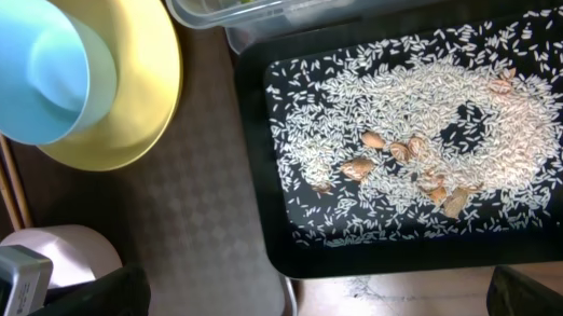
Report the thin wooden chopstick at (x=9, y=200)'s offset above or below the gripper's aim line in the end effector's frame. Down: 0.109 m
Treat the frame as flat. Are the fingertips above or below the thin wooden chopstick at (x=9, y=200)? Below
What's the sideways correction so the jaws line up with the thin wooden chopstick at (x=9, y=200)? Left: 0.318 m
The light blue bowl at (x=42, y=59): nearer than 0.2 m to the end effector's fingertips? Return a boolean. False
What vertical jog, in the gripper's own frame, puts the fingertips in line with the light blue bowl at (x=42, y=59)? Up: 0.027 m
